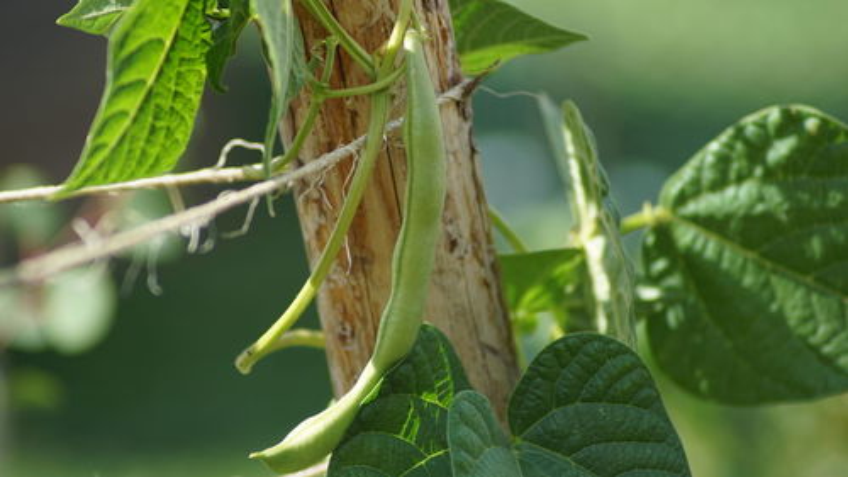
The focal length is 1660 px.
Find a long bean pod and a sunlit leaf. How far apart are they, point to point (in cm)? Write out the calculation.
Long bean pod: at (404, 270), depth ≈ 45.1 cm
Sunlit leaf: at (406, 416), depth ≈ 46.0 cm
Gap in the image plane ≈ 4.1 cm
Depth gap = 46.0 - 45.1 = 0.9 cm
Distance = √(gap in the image plane² + depth gap²) = √(4.1² + 0.9²) = 4.2 cm
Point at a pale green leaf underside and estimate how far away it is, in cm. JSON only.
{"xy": [594, 223], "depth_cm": 53.3}
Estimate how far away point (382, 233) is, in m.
0.49
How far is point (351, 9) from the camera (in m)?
0.47
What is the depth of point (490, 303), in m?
0.51
